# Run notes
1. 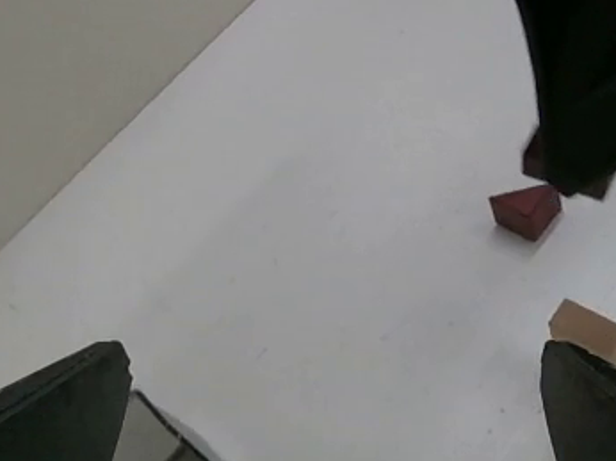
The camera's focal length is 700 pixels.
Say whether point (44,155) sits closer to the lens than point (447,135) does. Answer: no
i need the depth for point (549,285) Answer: 39 centimeters
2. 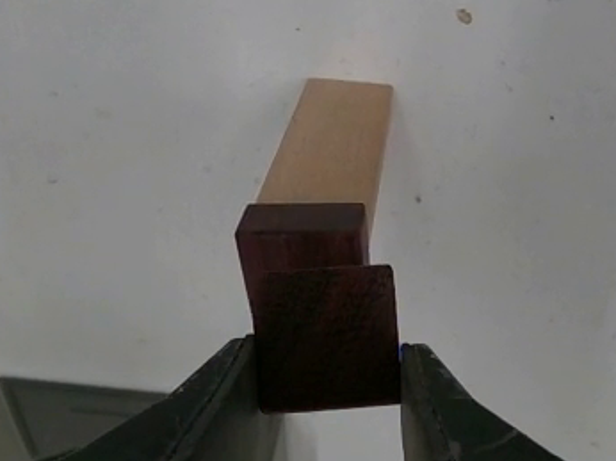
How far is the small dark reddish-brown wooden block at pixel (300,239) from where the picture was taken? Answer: 16 centimeters
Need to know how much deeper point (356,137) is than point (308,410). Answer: 6 centimeters
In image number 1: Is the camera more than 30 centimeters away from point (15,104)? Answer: yes
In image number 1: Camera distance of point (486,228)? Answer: 43 centimeters
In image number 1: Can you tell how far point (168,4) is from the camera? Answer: 59 centimeters
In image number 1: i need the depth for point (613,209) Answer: 40 centimeters
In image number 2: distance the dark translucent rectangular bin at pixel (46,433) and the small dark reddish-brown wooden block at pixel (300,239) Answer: 29 centimeters
